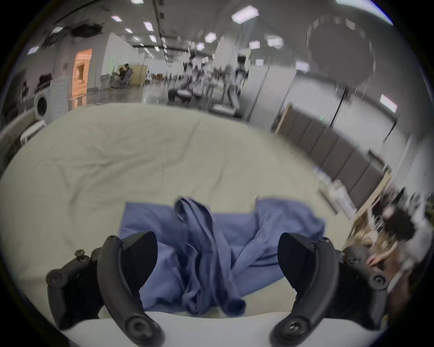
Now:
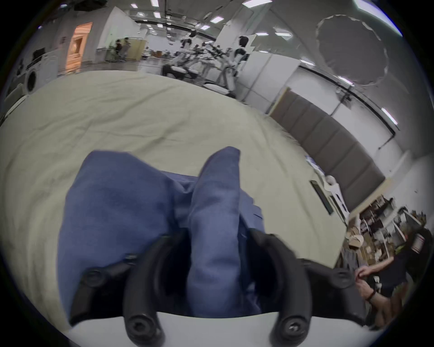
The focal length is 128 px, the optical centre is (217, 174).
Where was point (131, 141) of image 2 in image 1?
[204, 180]
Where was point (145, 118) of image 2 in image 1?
[201, 159]
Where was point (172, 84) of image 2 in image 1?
[196, 118]
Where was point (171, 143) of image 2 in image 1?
[227, 178]
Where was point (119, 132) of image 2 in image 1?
[191, 173]
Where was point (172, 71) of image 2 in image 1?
[178, 95]
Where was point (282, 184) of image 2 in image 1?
[295, 195]
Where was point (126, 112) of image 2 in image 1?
[184, 155]
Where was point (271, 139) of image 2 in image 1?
[283, 159]
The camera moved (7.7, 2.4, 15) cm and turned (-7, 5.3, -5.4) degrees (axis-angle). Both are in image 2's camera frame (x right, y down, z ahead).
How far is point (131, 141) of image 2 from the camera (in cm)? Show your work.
In image 1: (204, 180)
Lens distortion: too large to triangulate
Depth by eye ≈ 17.7 cm
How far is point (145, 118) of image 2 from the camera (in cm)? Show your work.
In image 1: (201, 159)
Lens distortion: too large to triangulate
Depth by eye ≈ 23.8 cm
